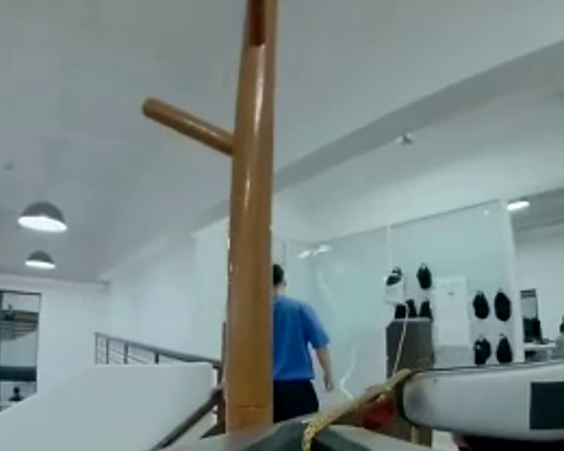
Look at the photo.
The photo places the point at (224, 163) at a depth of 8.5 ft.
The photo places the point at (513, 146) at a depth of 8.8 ft.
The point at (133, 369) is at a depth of 5.9 ft.
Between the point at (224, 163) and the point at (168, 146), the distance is 4.9 ft.
